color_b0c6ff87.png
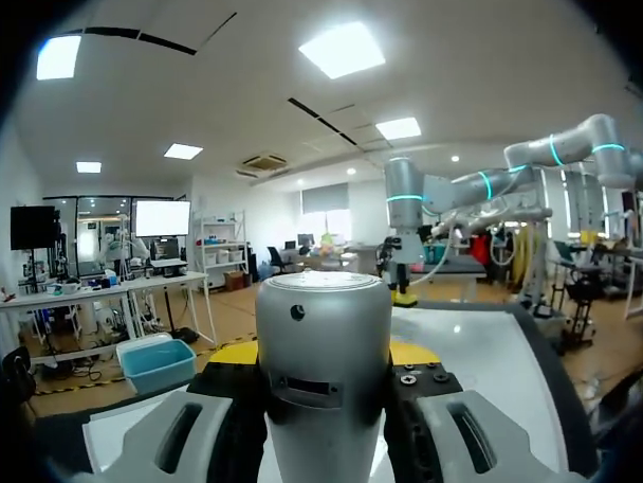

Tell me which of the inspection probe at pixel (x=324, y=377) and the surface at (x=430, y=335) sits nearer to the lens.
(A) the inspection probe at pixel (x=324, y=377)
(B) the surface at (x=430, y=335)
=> (A)
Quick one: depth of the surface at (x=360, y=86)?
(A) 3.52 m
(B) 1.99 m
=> (B)
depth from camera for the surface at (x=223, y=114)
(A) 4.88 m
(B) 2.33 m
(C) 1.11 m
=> (B)
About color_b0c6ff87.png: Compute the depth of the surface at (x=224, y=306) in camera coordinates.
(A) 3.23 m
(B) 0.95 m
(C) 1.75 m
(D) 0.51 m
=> (A)
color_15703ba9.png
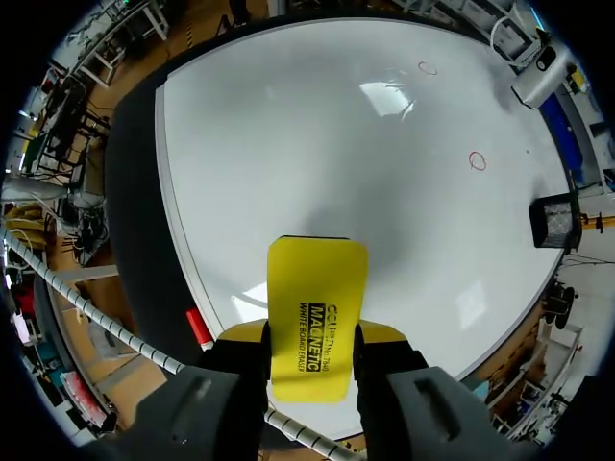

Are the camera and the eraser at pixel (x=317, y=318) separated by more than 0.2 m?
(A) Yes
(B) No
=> (B)
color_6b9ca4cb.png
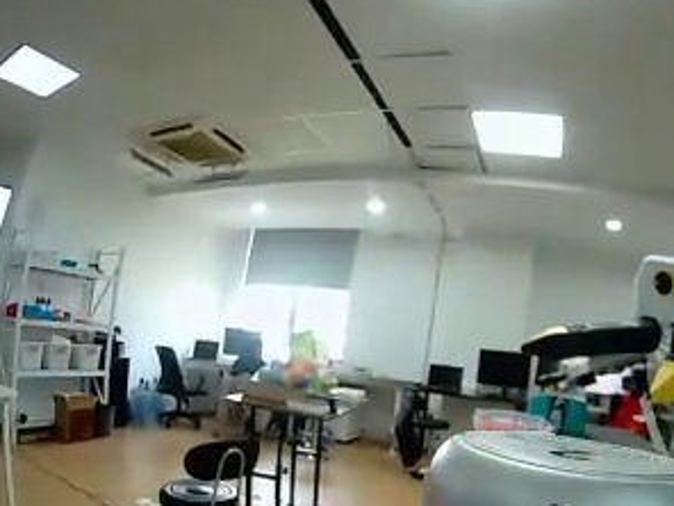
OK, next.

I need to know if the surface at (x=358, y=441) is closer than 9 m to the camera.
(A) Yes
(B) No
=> (A)
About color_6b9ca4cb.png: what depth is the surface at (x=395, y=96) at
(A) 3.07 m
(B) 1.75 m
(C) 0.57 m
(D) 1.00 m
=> (A)
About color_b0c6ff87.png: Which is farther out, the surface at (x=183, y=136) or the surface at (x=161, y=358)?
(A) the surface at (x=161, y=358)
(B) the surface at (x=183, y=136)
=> (B)
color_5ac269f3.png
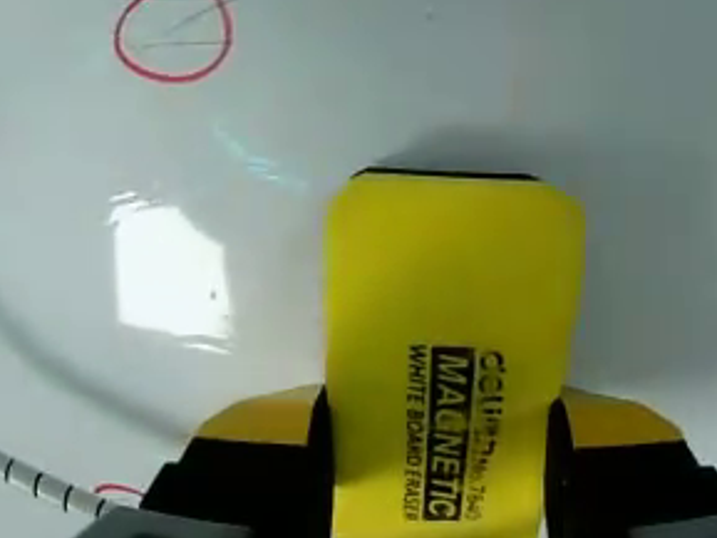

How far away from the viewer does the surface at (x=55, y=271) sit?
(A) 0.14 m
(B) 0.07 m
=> (A)
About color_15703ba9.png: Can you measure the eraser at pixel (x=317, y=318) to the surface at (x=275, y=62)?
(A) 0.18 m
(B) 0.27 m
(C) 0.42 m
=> (B)
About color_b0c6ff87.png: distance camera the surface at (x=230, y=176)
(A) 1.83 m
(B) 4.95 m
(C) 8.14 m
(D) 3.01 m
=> (B)
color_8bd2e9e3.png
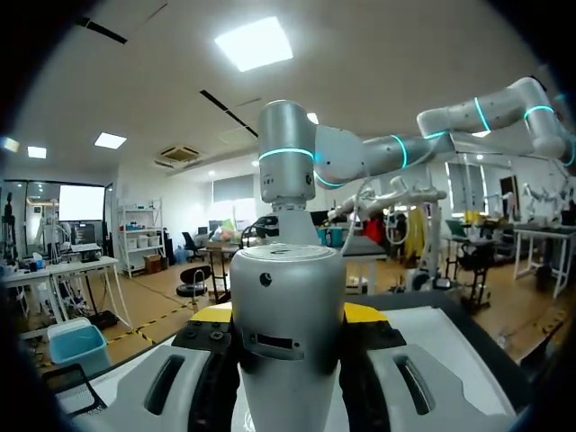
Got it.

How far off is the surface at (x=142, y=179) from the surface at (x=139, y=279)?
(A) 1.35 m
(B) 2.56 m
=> (B)
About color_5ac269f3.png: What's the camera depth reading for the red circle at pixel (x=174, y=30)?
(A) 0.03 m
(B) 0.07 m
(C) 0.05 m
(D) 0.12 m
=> (D)
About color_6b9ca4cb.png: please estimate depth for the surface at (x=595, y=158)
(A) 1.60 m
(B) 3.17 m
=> (B)
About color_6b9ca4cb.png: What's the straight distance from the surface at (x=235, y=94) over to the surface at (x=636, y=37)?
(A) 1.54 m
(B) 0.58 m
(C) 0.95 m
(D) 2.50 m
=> (D)
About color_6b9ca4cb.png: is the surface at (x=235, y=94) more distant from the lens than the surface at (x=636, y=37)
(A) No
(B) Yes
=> (B)
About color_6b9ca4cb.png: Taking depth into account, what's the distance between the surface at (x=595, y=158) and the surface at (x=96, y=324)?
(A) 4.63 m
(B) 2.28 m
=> (A)
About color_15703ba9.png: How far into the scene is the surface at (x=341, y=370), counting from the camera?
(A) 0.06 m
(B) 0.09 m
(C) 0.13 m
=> (B)
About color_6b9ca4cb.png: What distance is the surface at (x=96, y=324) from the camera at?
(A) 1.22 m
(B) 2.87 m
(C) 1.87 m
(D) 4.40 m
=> (D)
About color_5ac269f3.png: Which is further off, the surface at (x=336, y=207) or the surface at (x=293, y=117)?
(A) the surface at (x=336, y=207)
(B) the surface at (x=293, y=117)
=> (B)
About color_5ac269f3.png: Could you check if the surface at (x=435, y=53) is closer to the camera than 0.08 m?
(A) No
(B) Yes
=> (A)
